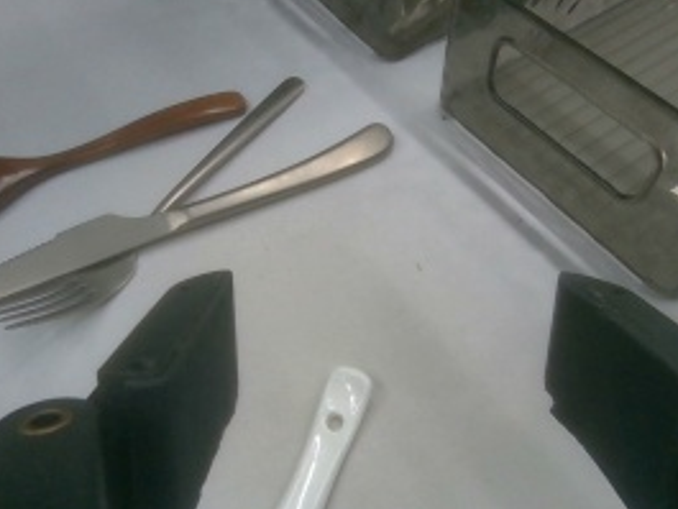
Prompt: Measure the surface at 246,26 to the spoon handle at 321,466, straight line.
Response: They're about 26.3 cm apart.

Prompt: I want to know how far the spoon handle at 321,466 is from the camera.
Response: The spoon handle at 321,466 sits about 19.3 cm away.

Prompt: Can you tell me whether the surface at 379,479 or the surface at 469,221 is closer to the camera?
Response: That would be the surface at 379,479.

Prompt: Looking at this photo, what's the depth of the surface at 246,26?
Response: Depth: 34.0 cm.

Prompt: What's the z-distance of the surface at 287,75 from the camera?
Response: I'd say 31.3 cm.

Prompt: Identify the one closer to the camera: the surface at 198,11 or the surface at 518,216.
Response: The surface at 518,216, it seems.

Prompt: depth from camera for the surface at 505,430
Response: Depth: 20.1 cm.

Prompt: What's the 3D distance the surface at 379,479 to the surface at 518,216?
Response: Roughly 13.2 cm in a straight line.

